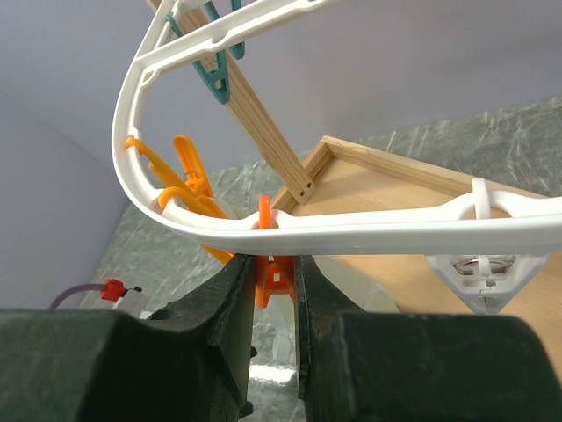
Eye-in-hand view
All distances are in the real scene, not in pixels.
direct distance the point at 194,407–the point at 456,333: 4.7 centimetres.
direct distance the point at 521,56–the point at 328,212: 39.2 centimetres.
direct distance the point at 529,246–the point at 21,277: 96.8 centimetres.
the point at 21,277 camera range: 77.4 centimetres.
